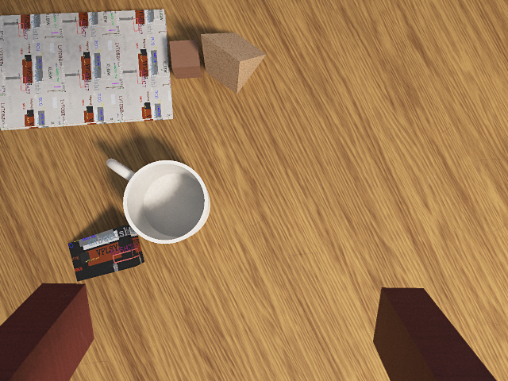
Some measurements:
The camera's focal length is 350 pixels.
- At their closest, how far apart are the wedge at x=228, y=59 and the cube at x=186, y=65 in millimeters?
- about 6mm
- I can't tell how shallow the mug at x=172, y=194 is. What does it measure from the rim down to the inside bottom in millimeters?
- about 69mm
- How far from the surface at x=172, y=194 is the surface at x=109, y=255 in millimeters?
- about 101mm
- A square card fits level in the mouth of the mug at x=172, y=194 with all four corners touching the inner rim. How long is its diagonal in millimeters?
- about 80mm
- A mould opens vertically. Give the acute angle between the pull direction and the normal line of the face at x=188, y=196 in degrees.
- about 0°
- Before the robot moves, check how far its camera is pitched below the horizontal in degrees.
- about 83°
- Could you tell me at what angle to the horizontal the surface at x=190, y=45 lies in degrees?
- about 0°
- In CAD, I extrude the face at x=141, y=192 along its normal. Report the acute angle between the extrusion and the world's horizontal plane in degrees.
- about 2°
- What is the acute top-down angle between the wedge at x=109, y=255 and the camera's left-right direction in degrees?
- about 16°
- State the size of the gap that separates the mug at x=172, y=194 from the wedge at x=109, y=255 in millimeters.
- about 11mm
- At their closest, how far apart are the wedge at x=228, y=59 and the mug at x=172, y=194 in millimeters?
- about 119mm
